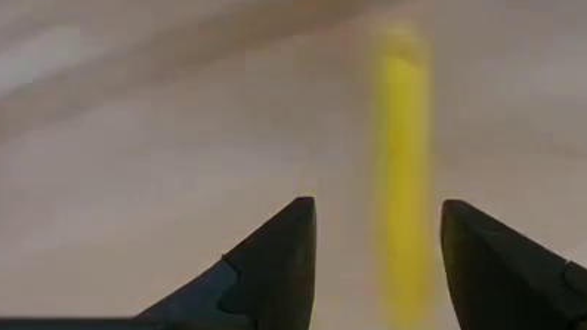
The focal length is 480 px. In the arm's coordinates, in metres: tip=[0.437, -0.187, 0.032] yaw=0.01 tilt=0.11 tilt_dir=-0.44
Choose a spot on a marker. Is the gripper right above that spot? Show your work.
Marker: at (402, 166)
Spot straight below the gripper: (374, 184)
Gap right in the image ≈ 0.007 m
Gap up in the image ≈ 0.006 m
Image right, in the arm's axes = (cos(yaw), sin(yaw)) = (cos(0.01), sin(0.01)) = (1.000, 0.010)
Image up, in the arm's axes = (-sin(yaw), cos(yaw)) = (-0.010, 1.000)
Move = gap right * image right + gap up * image up = 0.007 * (1.000, 0.010) + 0.006 * (-0.010, 1.000) = (0.007, 0.006) m
Target = tip + move = (0.437, -0.187) + (0.007, 0.006) = (0.444, -0.181) m
Distance to move = sqrt(0.007^2 + 0.006^2) = 0.009 m
Lined up (within 0.02 m)? 0.009 < 0.02, so yes
